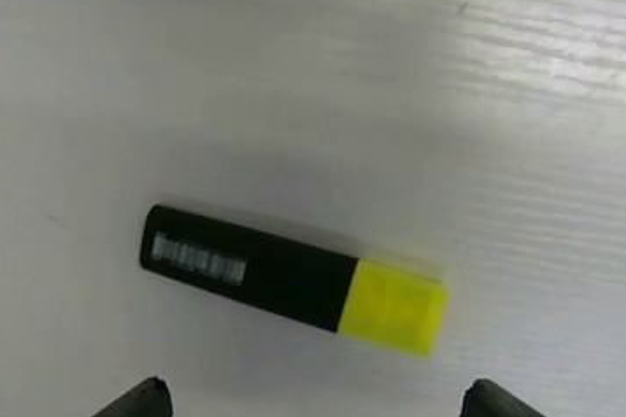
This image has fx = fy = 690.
In photo terms, if a rope tied to the barcode is pulled rightwards, does the barcode move away from the centre or toward the centre? -> Toward the centre
If the photo were flipped vertically, which side would the barcode be on, right or left? -> Left
